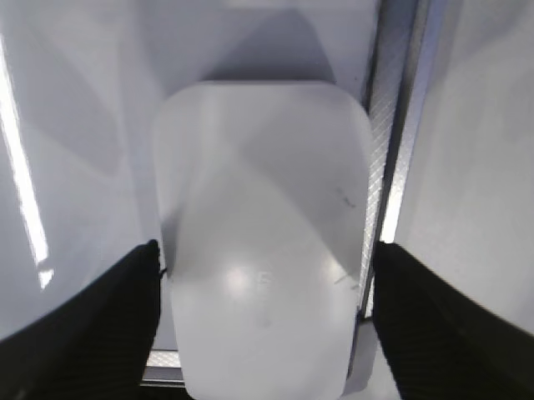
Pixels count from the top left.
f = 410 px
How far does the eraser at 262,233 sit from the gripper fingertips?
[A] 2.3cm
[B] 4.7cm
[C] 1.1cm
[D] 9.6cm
C
